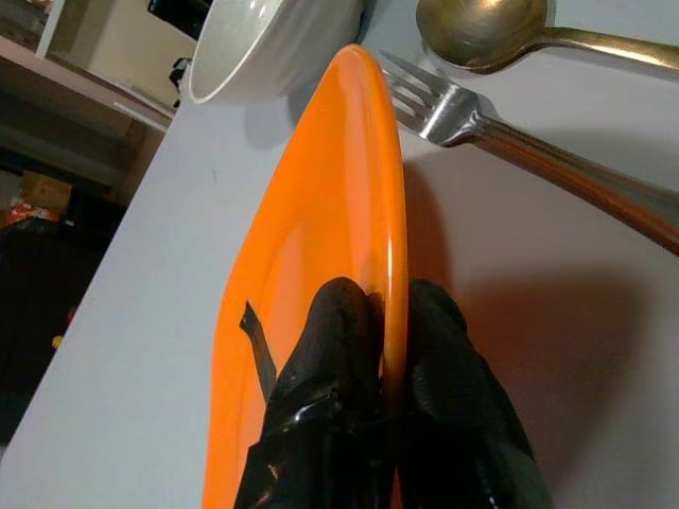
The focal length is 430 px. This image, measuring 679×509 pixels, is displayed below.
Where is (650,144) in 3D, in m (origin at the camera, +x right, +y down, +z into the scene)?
(0.083, -0.028, 0.113)

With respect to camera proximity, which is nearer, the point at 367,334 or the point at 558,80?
the point at 367,334

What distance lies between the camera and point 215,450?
0.23m

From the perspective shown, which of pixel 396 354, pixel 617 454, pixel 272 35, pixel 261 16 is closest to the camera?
pixel 396 354

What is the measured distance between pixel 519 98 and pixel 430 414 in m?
0.13

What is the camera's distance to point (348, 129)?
0.465 feet

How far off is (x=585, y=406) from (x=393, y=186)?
77 millimetres

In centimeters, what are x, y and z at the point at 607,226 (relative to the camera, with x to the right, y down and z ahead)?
(7.2, -0.6, 11.4)

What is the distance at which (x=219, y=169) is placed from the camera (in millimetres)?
377

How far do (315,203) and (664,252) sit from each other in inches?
4.46

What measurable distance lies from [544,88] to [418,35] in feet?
0.28

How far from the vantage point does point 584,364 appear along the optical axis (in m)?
0.11

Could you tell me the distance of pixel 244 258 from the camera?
23.6 cm

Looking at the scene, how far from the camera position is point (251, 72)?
21.5 centimetres

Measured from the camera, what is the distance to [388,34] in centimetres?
22.8

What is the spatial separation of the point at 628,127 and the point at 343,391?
0.11 meters

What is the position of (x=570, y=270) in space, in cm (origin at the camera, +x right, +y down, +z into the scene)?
(6.4, 0.6, 11.8)

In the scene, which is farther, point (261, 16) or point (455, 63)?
point (261, 16)

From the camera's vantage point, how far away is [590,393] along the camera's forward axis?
0.348 feet

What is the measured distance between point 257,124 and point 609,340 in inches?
11.55

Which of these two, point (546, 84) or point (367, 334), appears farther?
point (546, 84)

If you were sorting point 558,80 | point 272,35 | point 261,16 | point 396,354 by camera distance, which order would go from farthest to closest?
point 261,16
point 272,35
point 558,80
point 396,354

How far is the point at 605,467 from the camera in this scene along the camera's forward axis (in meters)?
0.10
